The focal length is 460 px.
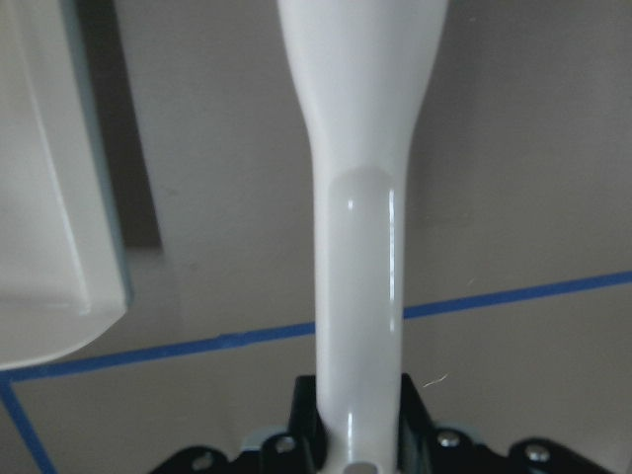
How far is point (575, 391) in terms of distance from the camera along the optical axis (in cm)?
35.5

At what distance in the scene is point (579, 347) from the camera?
1.092 ft

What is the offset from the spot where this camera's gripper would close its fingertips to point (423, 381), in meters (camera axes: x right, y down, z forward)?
(0.063, 0.044, 0.167)

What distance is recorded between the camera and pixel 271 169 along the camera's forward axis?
0.242 metres

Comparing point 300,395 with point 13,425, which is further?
point 13,425

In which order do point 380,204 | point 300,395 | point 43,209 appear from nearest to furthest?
1. point 380,204
2. point 300,395
3. point 43,209

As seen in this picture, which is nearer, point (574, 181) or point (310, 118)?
point (310, 118)

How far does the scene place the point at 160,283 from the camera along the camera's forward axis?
264mm

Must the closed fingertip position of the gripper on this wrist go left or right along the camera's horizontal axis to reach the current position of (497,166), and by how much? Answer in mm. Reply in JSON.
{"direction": "right", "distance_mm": 89}

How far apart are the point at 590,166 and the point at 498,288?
3.59 inches

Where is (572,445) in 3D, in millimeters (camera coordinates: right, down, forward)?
(215, 175, 385)

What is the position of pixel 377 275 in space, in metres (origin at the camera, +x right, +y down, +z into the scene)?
(0.016, 0.009, 0.119)

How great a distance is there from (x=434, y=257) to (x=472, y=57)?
11.4 centimetres

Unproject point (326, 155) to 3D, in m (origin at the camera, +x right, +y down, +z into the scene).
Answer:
(0.002, -0.021, 0.116)

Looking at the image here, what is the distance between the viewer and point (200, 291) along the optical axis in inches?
10.63

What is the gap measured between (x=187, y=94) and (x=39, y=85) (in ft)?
0.217

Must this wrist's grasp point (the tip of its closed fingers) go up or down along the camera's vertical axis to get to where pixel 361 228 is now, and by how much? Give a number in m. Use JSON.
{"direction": "up", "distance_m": 0.060}

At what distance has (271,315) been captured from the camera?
284 mm

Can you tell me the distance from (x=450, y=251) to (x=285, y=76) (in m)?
0.142

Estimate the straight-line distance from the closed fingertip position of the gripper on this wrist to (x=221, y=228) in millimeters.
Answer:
130

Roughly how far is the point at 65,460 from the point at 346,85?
33.6cm

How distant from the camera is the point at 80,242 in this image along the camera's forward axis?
246 mm

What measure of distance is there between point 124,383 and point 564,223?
29.4 cm

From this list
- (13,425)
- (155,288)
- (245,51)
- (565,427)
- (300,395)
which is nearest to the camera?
(300,395)

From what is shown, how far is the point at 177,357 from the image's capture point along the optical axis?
0.950 feet

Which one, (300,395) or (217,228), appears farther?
(217,228)

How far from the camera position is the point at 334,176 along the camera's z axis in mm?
116
